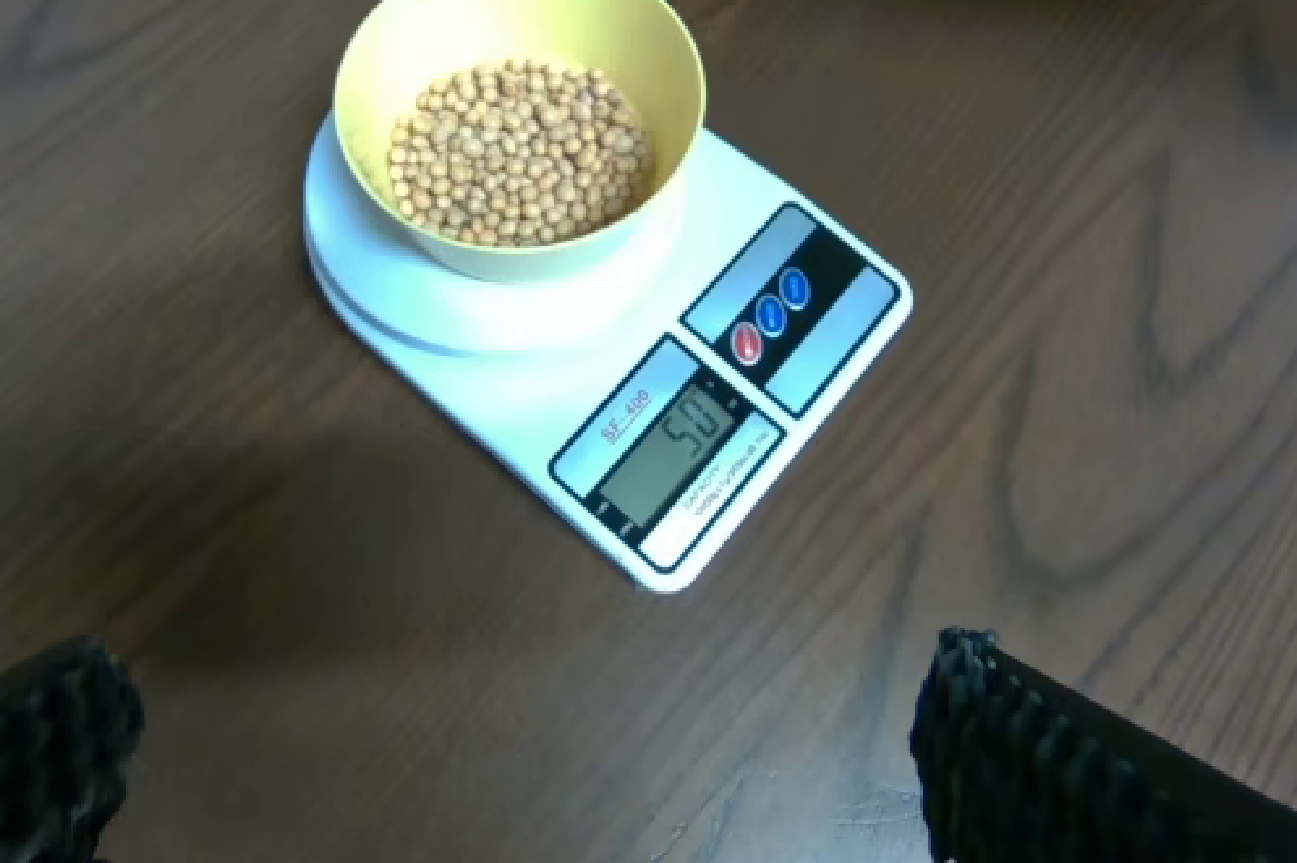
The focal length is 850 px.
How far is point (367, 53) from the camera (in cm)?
28.5
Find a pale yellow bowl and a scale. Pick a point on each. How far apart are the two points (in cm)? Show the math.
Pale yellow bowl: at (521, 1), depth ≈ 30.2 cm
Scale: at (644, 377), depth ≈ 30.0 cm
Gap across the image ≈ 14.1 cm
Depth gap = 30.2 - 30.0 = 0.2 cm
Distance = √(gap across the image² + depth gap²) = √(14.1² + 0.2²) = 14.1 cm
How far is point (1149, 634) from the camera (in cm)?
28.2
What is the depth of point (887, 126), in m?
0.357
